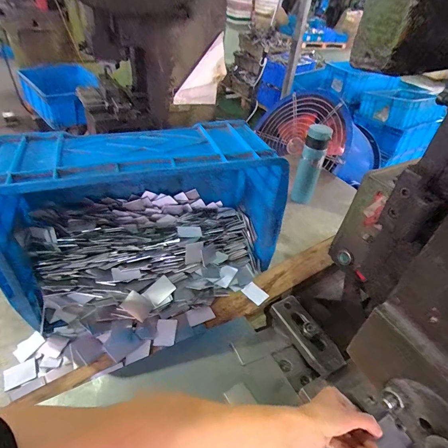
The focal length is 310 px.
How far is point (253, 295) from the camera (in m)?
0.605
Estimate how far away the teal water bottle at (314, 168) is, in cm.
86.0
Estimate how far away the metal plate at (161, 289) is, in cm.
55.7
